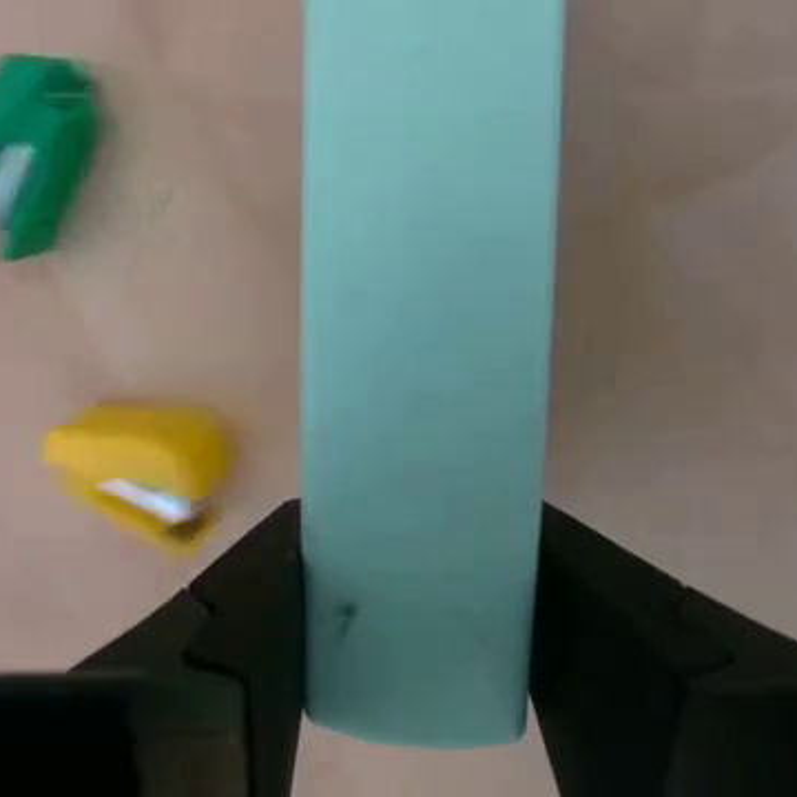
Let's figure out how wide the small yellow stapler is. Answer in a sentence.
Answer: The width of the small yellow stapler is 3.6 centimetres.
